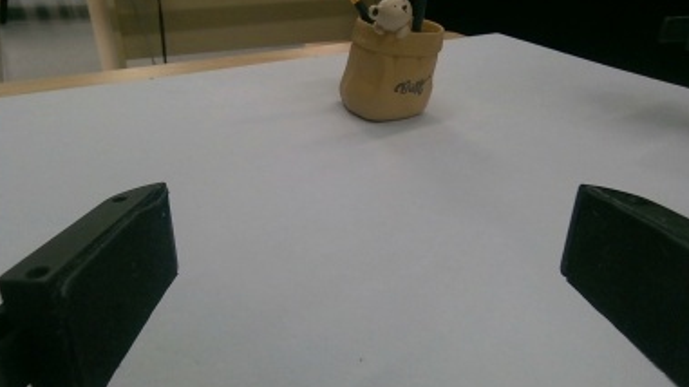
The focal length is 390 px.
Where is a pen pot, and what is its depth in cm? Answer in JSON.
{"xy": [387, 82], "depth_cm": 32.9}
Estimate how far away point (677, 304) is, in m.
0.07
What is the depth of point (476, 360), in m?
0.17
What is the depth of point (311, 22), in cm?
181.4
